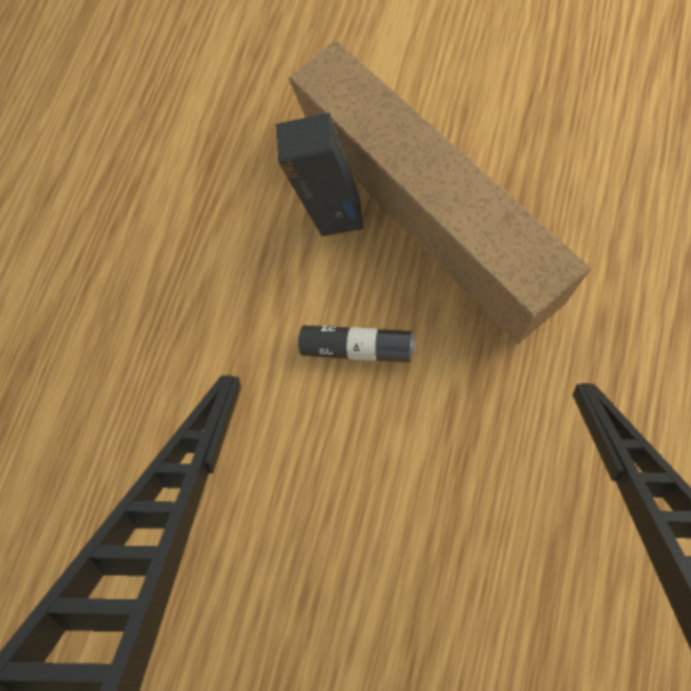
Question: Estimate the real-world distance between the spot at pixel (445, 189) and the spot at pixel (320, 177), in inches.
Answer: 2

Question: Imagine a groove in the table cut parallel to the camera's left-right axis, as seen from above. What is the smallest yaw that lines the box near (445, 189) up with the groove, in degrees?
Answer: 52

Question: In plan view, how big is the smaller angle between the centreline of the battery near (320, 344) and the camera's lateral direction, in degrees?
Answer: 7

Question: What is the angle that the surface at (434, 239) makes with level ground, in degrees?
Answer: 90

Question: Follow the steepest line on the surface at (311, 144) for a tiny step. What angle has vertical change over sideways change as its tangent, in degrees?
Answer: 1

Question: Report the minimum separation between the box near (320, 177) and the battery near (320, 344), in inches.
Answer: 2

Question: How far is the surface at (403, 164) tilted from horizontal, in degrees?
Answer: 0

